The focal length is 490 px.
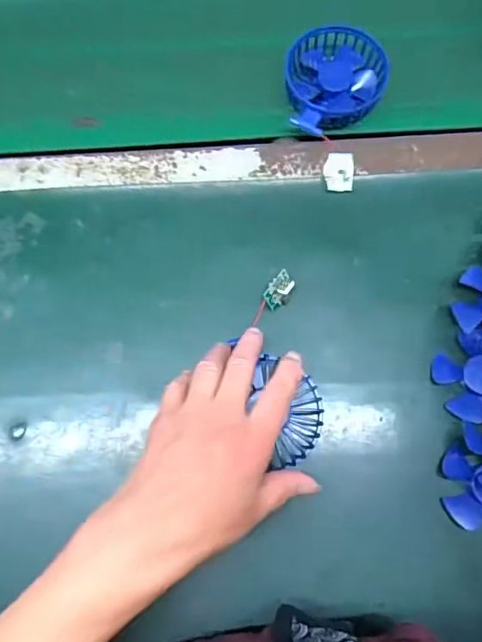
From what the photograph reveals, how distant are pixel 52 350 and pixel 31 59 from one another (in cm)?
61.8

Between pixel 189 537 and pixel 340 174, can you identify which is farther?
pixel 340 174

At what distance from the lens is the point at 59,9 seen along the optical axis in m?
0.79

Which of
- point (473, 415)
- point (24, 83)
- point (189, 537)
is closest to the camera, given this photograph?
point (189, 537)

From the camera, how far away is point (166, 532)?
0.27 meters

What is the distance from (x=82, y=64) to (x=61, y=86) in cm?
5.3

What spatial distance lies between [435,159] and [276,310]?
199mm

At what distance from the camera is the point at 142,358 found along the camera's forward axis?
15.67 inches

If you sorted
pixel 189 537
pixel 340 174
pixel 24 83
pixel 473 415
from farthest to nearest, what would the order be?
pixel 24 83 → pixel 340 174 → pixel 473 415 → pixel 189 537

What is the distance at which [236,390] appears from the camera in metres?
0.32

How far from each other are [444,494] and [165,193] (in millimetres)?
329

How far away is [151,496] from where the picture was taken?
275mm

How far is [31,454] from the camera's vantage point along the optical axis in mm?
380

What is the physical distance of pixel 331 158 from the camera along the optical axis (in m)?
0.42

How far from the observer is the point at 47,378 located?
39.5 centimetres

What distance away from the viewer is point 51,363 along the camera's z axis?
39.8 cm

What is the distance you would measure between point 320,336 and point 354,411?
0.214ft

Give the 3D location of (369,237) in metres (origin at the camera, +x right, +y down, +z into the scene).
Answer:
(0.109, -0.071, 0.420)

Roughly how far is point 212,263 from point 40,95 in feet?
1.96

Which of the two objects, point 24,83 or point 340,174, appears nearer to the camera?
point 340,174

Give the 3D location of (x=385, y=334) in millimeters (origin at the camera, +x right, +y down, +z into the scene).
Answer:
(119, 11, 407)

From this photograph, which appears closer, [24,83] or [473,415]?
[473,415]

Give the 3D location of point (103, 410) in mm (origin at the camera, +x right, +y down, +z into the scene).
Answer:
(-108, 70, 388)
